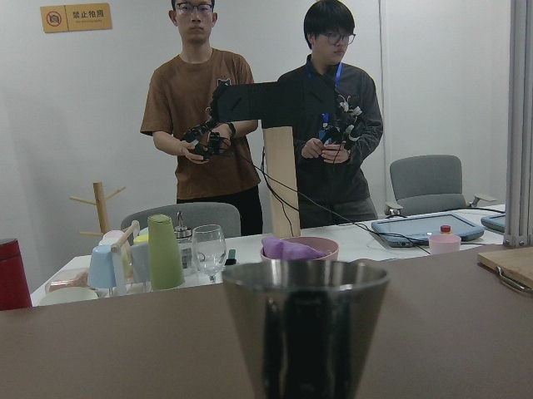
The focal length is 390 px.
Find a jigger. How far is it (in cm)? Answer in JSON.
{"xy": [306, 315], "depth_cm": 18.9}
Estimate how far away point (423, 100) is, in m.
2.73
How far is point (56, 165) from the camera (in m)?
2.45
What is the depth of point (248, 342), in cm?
21.8
